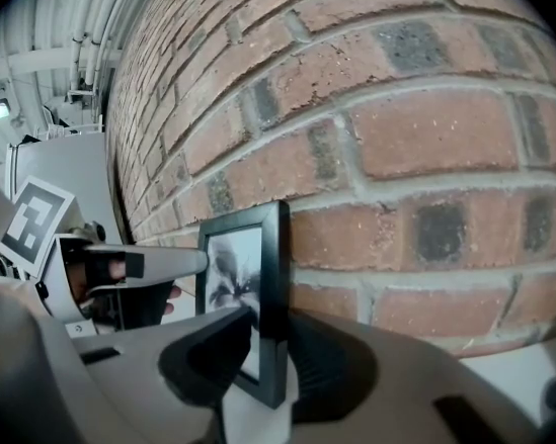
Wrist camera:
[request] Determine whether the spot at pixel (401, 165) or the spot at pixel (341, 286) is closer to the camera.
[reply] the spot at pixel (401, 165)
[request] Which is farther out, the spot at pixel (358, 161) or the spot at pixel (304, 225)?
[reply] the spot at pixel (304, 225)
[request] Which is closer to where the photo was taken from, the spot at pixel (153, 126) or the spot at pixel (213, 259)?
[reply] the spot at pixel (213, 259)
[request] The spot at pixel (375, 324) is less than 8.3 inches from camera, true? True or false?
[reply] true
